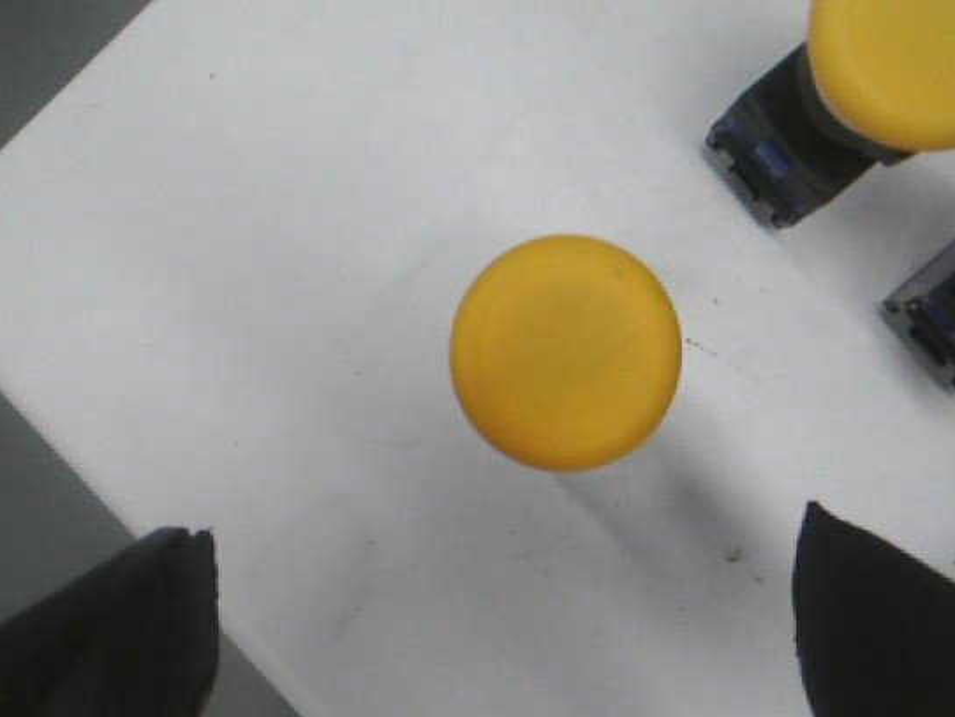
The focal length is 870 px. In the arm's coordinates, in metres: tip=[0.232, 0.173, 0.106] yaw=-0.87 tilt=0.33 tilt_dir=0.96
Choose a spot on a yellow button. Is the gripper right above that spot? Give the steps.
Yellow button: at (566, 335)
Going straight down, the gripper lands at: (529, 502)
Offset right in the picture ≈ 0.007 m
Offset up in the picture ≈ 0.040 m
Picture right, in the arm's axes = (cos(yaw), sin(yaw)) = (cos(-0.87), sin(-0.87)) = (0.645, -0.764)
Picture up, in the arm's axes = (-sin(yaw), cos(yaw)) = (0.764, 0.645)
Move = offset right · picture right + offset up · picture up = 0.007 · (0.645, -0.764) + 0.040 · (0.764, 0.645) = (0.035, 0.020) m
Target = tip + move = (0.232, 0.173) + (0.035, 0.020) = (0.267, 0.193) m
Distance to move = √(0.035² + 0.020²) = 0.040 m
Lined up (within 0.02 m)? 0.040 ≥ 0.02, so no
